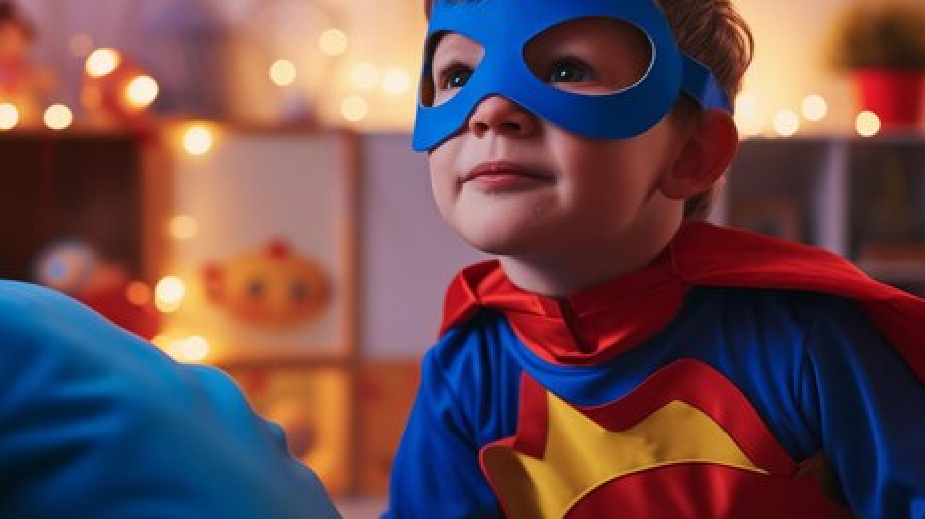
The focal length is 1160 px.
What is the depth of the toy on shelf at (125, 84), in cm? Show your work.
Edge pixels: (114, 48), (114, 129)
True size ≈ 18.5 cm
Size in pixels = 129 − 48 = 81 px
Distance from the camera = focal length × true size / size in pixels = 1160 × 18.5 / 81 = 264.9 cm
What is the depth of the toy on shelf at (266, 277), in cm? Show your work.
Edge pixels: (201, 283), (331, 283)
True size ≈ 28.9 cm
Size in pixels = 331 − 201 = 130 px
Distance from the camera = focal length × true size / size in pixels = 1160 × 28.9 / 130 = 257.9 cm
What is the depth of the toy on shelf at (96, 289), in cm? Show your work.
Edge pixels: (36, 256), (159, 321)
True size ≈ 29.6 cm
Size in pixels = √((159 − 36)² + (321 − 256)²) = 139 px
Distance from the camera = focal length × true size / size in pixels = 1160 × 29.6 / 139 = 247.0 cm
